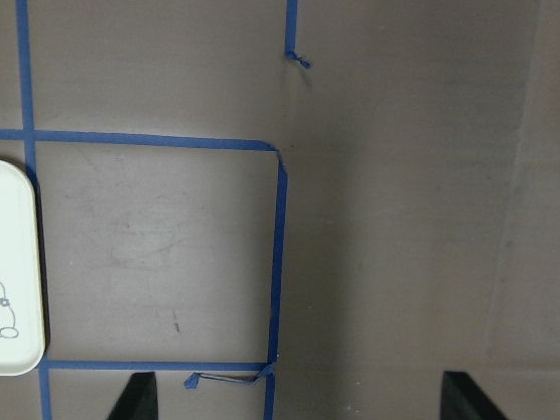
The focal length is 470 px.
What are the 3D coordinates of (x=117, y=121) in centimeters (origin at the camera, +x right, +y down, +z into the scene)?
(-15.1, -8.3, 43.1)

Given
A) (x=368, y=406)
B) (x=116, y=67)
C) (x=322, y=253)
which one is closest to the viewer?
(x=116, y=67)

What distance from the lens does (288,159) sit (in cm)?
45.4

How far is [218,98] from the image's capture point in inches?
17.10

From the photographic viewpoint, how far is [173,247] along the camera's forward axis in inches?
18.23

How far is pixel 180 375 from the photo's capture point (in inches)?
19.49

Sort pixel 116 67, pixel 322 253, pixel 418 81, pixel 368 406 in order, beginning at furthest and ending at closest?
pixel 368 406 → pixel 322 253 → pixel 418 81 → pixel 116 67

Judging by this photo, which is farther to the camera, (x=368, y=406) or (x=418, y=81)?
(x=368, y=406)

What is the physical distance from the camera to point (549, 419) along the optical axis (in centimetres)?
55.9

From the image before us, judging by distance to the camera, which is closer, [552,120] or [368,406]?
[552,120]

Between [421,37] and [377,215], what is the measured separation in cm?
17.4

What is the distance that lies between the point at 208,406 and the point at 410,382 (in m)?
0.226

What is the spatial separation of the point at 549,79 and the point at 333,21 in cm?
22.3

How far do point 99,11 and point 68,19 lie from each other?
28 mm

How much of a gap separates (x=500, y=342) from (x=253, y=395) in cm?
28.2

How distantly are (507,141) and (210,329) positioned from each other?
0.359 m

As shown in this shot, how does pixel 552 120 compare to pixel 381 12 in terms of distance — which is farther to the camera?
pixel 552 120

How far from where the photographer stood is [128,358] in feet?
1.593

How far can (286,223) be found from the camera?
1.538 feet

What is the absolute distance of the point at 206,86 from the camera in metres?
0.431

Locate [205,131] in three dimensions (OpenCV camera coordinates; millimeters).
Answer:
(-70, -75, 440)

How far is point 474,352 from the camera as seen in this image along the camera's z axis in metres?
0.527

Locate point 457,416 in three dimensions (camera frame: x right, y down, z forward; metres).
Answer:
(0.051, 0.059, 0.134)
